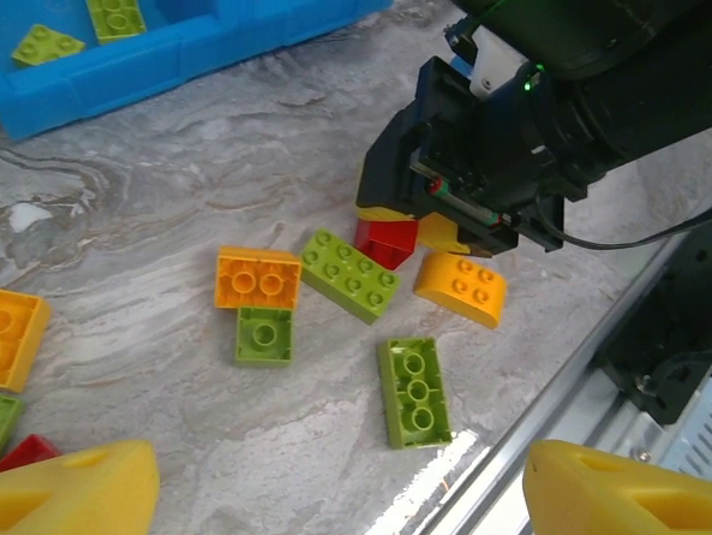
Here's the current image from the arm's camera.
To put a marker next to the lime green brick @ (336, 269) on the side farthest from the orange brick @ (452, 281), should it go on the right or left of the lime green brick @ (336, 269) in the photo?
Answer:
left
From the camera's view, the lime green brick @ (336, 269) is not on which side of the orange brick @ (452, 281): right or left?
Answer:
right
